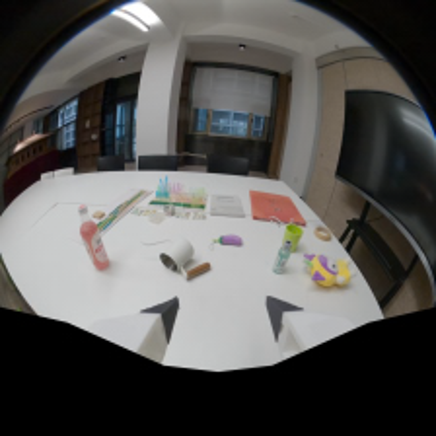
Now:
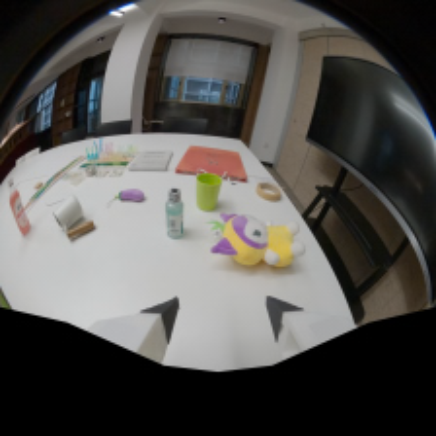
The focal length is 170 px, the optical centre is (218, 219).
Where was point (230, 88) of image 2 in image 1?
[254, 120]
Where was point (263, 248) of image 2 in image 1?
[336, 274]
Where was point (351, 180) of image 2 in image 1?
[373, 212]
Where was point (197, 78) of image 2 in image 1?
[224, 110]
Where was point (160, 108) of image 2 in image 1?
[190, 140]
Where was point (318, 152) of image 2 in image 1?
[344, 186]
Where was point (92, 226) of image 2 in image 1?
[208, 267]
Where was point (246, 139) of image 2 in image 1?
[273, 172]
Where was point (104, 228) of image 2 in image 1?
[218, 269]
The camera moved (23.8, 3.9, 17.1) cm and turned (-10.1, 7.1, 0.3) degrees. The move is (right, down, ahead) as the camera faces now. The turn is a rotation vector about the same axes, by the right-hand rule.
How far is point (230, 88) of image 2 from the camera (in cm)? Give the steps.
Same point in image 1: (254, 120)
Lens distortion: too large to triangulate
Depth: about 359.3 cm
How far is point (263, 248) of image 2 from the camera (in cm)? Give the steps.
Same point in image 1: (336, 274)
Lens distortion: too large to triangulate
Depth: about 32.8 cm
